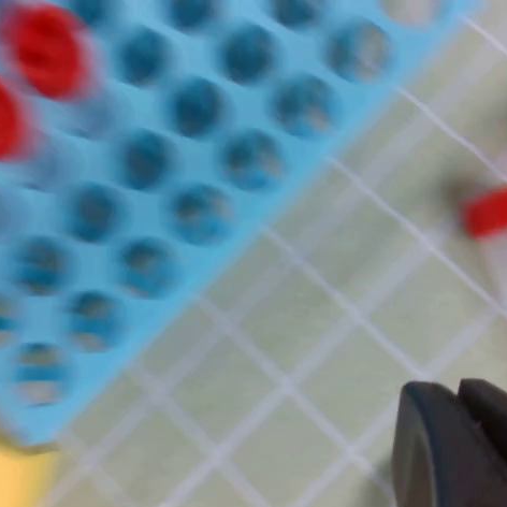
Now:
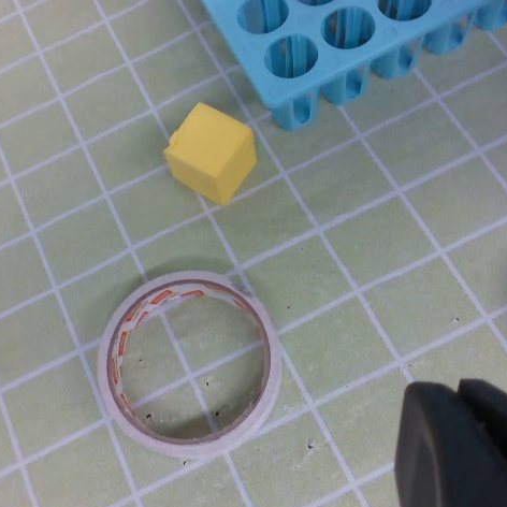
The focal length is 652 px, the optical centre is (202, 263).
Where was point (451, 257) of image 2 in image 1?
out of view
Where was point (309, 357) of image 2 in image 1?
out of view
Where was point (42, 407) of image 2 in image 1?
out of view
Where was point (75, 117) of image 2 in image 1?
out of view
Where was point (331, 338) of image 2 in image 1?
out of view
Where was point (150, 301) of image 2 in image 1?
out of view
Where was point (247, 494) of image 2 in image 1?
out of view
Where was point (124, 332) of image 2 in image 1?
out of view
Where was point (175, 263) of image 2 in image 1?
out of view
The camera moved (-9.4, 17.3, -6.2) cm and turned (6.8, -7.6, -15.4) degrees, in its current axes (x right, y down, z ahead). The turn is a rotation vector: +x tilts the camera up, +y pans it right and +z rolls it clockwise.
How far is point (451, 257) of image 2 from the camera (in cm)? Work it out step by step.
Same point in image 1: out of view, so can't triangulate
Estimated depth ≈ 34.2 cm
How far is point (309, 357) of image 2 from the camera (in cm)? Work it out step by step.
Same point in image 1: out of view, so can't triangulate
Estimated depth ≈ 33.3 cm
